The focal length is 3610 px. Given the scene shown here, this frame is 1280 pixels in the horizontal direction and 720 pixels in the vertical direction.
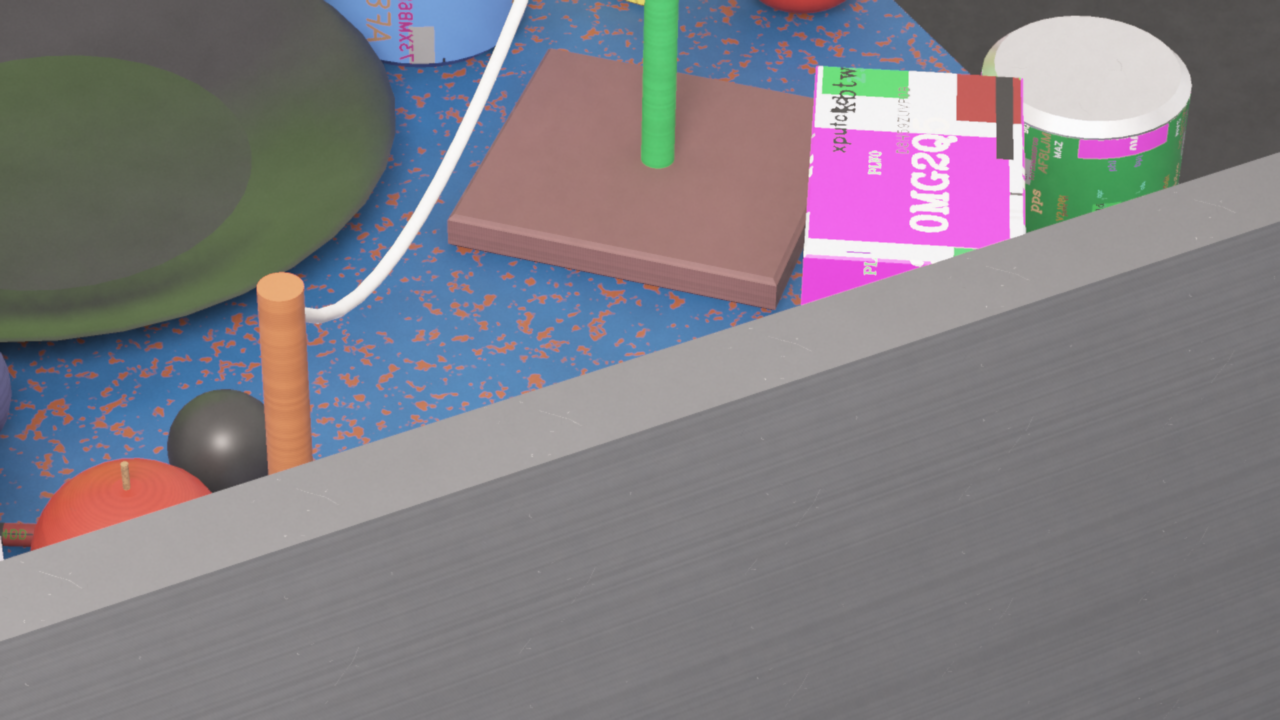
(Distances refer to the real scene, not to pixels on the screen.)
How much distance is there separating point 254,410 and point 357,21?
0.264 metres

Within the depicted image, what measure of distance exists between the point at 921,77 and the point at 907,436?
0.456 m

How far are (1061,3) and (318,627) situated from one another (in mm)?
2064

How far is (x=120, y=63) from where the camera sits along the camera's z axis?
1.457m

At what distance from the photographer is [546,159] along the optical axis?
139.2 cm

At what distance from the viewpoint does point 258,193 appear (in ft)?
4.551

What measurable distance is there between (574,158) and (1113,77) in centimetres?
22.7

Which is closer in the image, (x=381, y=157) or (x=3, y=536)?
(x=3, y=536)

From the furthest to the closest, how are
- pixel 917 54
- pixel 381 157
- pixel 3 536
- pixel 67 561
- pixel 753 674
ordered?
1. pixel 917 54
2. pixel 381 157
3. pixel 3 536
4. pixel 753 674
5. pixel 67 561

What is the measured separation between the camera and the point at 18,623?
64.4 cm

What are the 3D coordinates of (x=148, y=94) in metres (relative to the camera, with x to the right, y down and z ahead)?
(-0.196, -0.106, 1.440)

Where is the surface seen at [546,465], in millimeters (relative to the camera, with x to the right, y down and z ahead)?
(-18, 20, 681)

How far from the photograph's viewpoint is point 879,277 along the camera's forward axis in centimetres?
109.7

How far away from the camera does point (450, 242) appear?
1370mm

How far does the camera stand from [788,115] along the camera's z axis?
1.418m

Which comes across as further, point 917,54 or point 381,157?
point 917,54

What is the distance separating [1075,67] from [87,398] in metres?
0.373

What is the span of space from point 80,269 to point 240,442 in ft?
0.506

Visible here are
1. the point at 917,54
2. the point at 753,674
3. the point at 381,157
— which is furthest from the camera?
the point at 917,54

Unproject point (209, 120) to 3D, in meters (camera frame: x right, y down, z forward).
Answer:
(-0.170, -0.095, 1.427)

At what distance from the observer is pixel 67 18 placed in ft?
4.828

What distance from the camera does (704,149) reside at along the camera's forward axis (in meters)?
1.399
